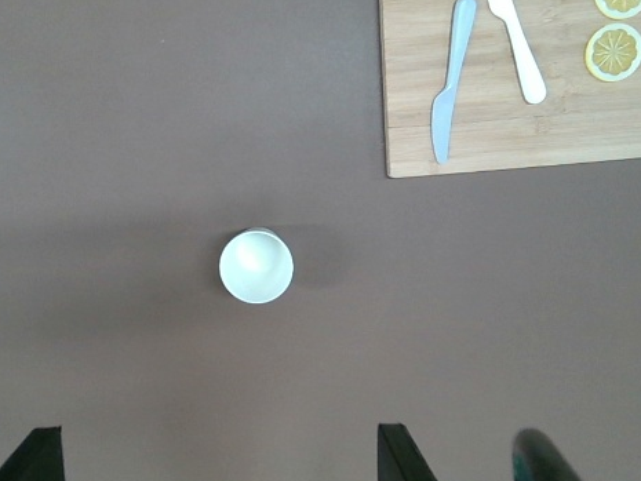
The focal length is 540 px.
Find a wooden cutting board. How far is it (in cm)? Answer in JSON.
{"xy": [640, 116], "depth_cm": 57.7}
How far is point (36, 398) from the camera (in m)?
0.678
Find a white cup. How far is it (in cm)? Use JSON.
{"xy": [257, 265], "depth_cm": 58.1}
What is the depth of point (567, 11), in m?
0.558
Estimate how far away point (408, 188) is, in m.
0.610
